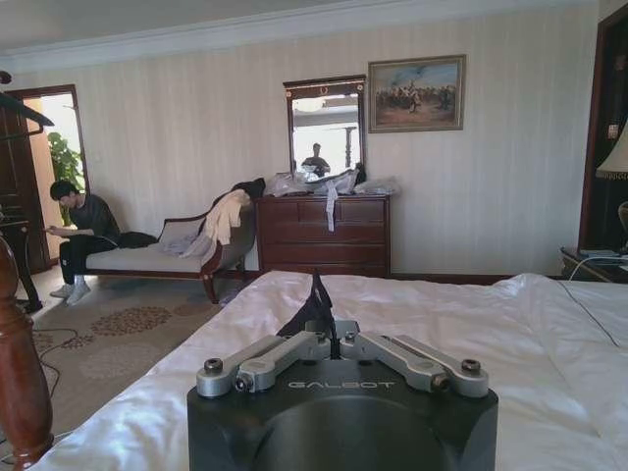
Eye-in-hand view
Q: How far does the camera sit from the surface at column 565, row 19?
A. 20.7ft
B. 43.4ft
C. 9.9ft
A: C.
Q: Tell me the distance from the viewpoint to the surface at column 165, row 288.
A. 12.4ft
B. 57.5ft
C. 26.7ft
D. 5.8ft
A: A.
Q: Find the depth of the surface at column 587, row 363.
A. 2.9ft
B. 0.6ft
C. 0.3ft
D. 1.4ft
A: A.
Q: Farther one, the surface at column 33, row 302 or the surface at column 150, row 53?
A. the surface at column 33, row 302
B. the surface at column 150, row 53
A: B.
Q: What distance separates the surface at column 41, row 21 from the camera?
A. 11.2ft
B. 22.4ft
C. 5.6ft
A: A.
Q: Judge whether the surface at column 207, row 129 lies more than 5.7ft away from the camera.
A. Yes
B. No
A: A.
